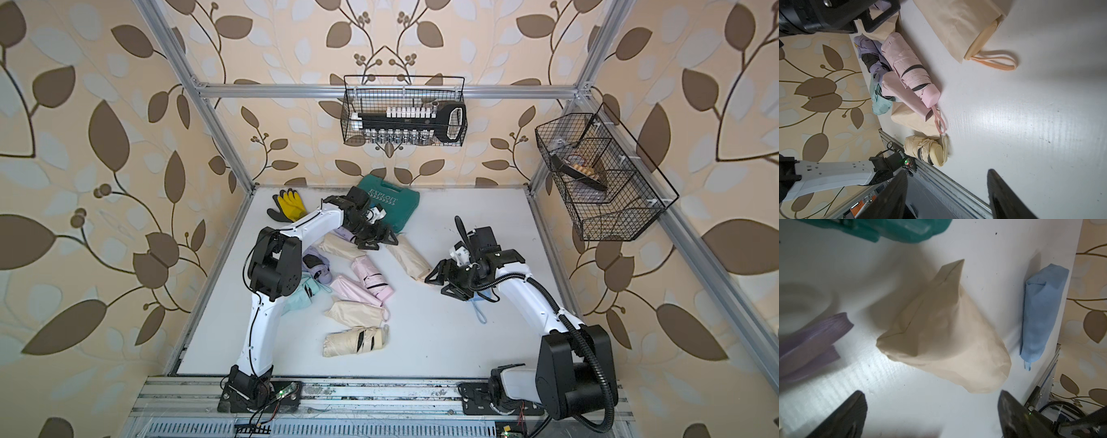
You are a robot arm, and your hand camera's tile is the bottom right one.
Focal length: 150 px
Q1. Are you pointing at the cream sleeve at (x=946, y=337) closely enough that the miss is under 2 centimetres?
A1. no

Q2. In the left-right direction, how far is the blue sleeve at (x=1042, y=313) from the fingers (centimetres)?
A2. right: 18.1 centimetres

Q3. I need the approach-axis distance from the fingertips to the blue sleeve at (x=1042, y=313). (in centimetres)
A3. approximately 16.0 centimetres

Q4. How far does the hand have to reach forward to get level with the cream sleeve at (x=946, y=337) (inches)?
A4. approximately 0.7 inches

